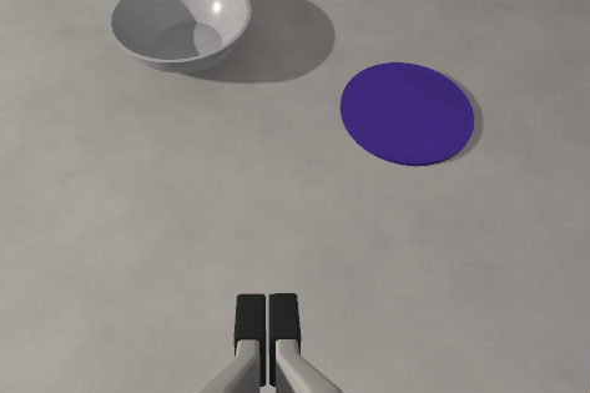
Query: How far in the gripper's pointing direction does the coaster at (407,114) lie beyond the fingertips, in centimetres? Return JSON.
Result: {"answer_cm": 19.1}
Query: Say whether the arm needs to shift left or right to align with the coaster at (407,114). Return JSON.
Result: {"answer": "right"}
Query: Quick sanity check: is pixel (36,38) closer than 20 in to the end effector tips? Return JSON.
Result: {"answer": true}
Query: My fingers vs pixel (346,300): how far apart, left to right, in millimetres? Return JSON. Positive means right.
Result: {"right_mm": 45}
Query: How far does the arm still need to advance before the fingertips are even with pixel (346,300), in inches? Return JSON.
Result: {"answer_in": 3.1}
